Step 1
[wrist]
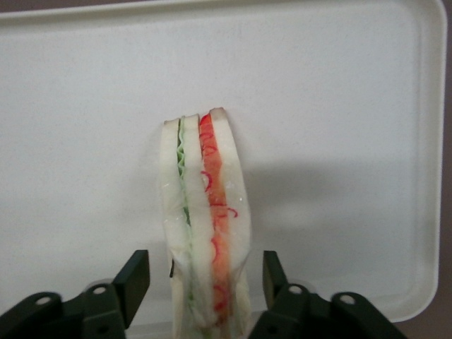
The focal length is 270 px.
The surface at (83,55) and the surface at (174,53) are 7 centimetres apart.
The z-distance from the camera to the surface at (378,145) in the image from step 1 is 22 centimetres.
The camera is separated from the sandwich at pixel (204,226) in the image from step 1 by 14 centimetres.
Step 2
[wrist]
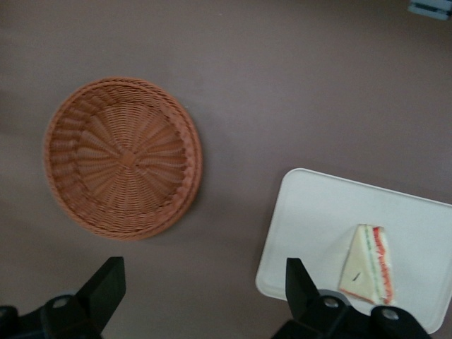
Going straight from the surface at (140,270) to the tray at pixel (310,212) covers 37 centimetres.
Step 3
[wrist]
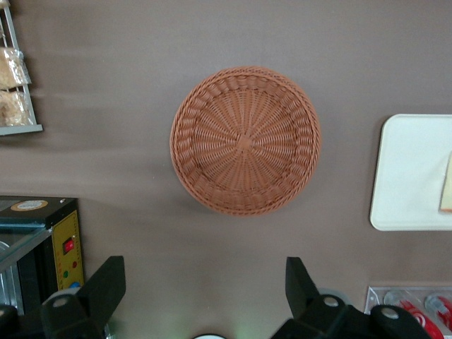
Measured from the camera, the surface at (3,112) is 51 centimetres away.
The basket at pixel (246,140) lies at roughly 57 centimetres from the camera.
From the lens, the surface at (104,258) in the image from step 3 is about 64 centimetres away.
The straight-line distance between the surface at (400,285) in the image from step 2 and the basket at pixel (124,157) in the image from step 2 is 60 centimetres.
